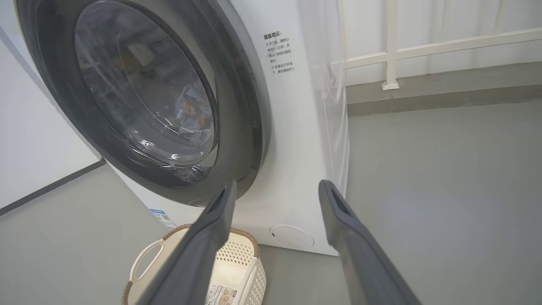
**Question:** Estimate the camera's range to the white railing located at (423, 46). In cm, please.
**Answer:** 77.5 cm.

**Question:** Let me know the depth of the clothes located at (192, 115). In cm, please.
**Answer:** 44.5 cm.

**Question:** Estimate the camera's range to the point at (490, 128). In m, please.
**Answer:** 0.652 m.

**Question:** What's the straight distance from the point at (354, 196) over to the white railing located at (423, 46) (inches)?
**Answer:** 26.4 in.

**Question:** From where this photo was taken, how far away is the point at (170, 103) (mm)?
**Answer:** 445 mm.

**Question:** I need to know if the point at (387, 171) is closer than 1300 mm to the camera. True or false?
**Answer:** True.

